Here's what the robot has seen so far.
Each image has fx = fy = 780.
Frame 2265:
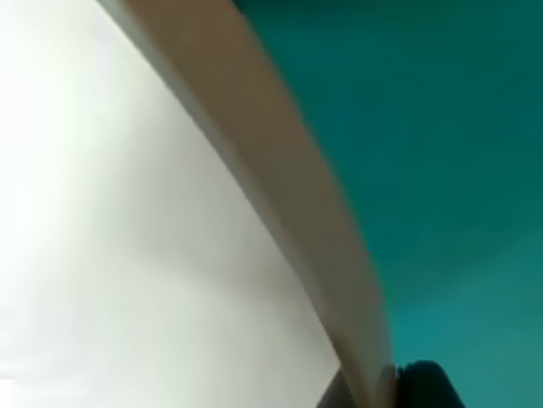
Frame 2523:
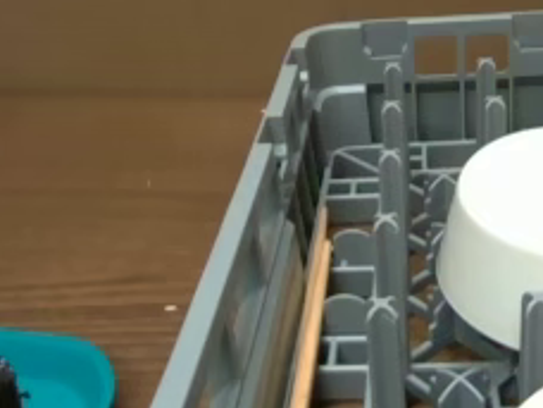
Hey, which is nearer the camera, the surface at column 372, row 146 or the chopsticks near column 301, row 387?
the chopsticks near column 301, row 387
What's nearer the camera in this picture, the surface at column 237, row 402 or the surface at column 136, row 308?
the surface at column 237, row 402
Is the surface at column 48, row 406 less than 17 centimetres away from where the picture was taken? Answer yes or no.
no
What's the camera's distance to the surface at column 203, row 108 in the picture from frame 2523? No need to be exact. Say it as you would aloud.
sixty-six centimetres
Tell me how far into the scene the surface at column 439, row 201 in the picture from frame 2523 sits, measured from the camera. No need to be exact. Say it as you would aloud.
forty-three centimetres
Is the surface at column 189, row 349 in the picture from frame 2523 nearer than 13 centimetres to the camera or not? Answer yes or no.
no
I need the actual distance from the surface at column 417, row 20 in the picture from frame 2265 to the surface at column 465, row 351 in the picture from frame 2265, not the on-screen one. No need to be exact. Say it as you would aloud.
twelve centimetres
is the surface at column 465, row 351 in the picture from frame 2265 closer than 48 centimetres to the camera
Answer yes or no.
yes
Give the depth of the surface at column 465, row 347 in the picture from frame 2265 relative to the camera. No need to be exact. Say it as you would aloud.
twenty-seven centimetres
